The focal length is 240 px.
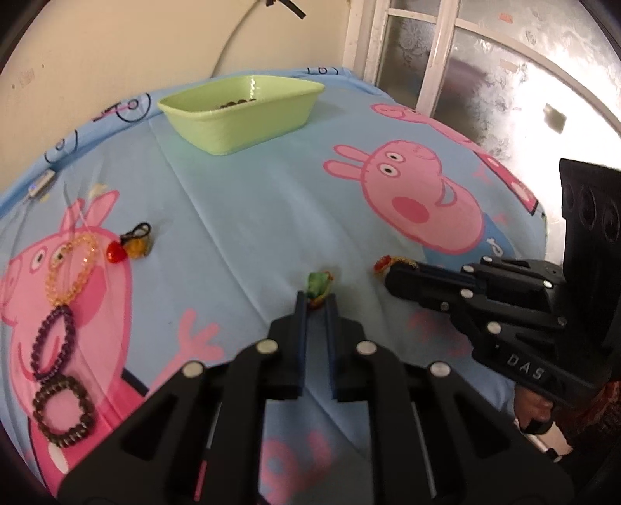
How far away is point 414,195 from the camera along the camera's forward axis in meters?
0.201

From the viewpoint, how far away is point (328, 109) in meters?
0.323

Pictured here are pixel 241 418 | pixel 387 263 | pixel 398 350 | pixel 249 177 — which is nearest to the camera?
pixel 241 418

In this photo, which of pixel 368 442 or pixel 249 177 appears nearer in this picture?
pixel 368 442

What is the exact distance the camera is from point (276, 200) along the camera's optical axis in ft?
0.580

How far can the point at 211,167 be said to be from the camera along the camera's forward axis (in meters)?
0.201

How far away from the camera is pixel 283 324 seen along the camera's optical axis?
0.095 m

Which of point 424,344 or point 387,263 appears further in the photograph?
point 387,263

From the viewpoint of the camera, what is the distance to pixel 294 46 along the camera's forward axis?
414mm

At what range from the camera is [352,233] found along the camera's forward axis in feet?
0.535

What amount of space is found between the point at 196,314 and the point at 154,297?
0.031 meters

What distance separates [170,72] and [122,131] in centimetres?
14.4

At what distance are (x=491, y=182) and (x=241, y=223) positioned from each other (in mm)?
311

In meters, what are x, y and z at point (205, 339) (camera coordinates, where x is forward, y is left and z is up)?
(0.107, 0.055, -0.047)

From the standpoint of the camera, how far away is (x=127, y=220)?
0.151 m

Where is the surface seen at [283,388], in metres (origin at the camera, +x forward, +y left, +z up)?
(0.065, 0.009, -0.044)

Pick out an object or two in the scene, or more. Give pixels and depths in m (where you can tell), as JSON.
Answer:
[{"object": "green tray", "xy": [241, 113], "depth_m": 0.182}, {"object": "green ring", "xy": [319, 282]}, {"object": "bracelets", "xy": [58, 342]}, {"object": "cartoon-print sheet", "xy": [248, 218], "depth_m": 0.163}]

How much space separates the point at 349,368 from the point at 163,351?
0.309ft
